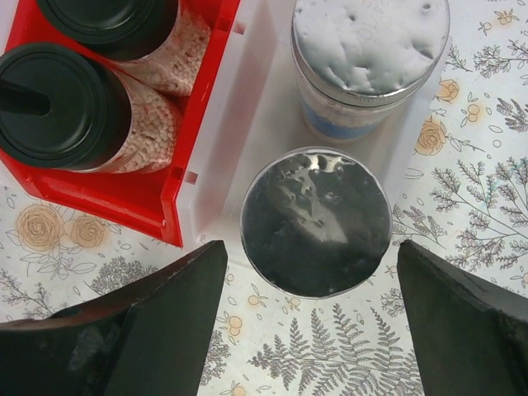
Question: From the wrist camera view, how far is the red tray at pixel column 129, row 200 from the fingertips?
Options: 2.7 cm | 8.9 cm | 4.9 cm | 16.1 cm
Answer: 16.1 cm

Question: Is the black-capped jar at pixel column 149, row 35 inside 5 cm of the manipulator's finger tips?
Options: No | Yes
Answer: No

